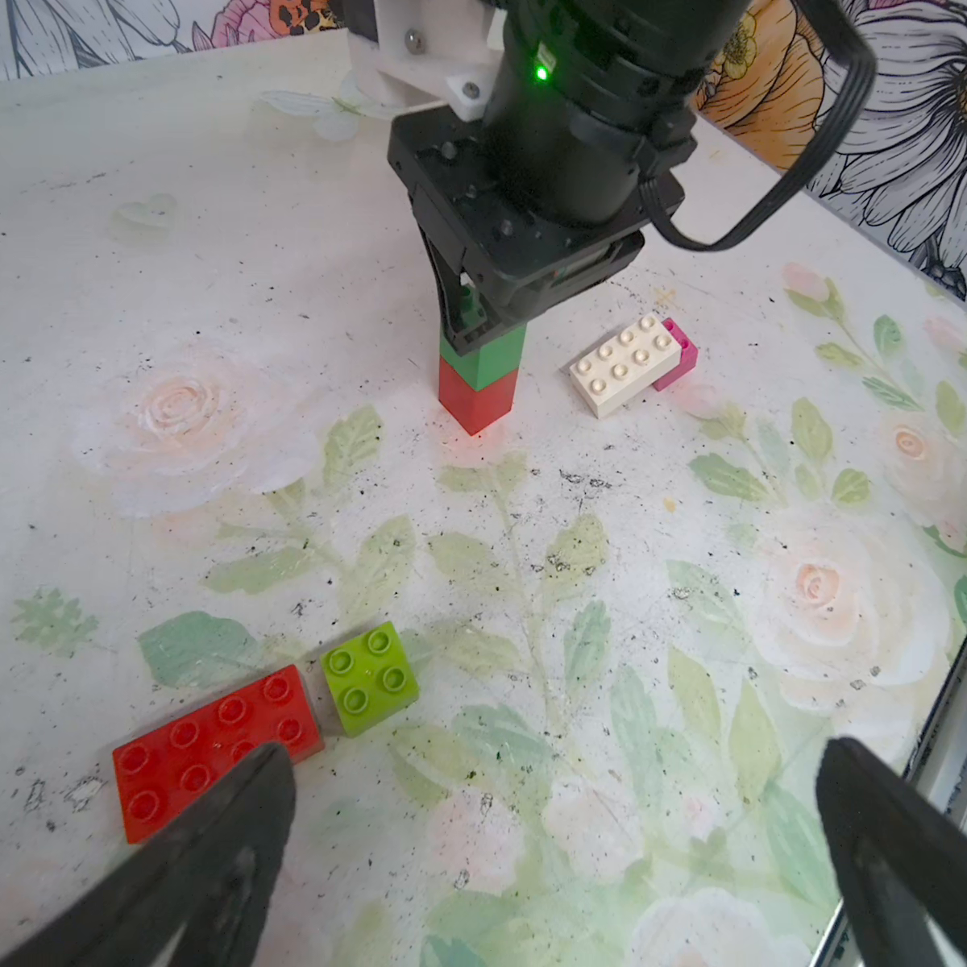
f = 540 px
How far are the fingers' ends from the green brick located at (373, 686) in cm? Distance is 15.0cm.
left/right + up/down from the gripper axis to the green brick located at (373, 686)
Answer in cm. It's 7.7cm left and 8.5cm down in the gripper's frame.
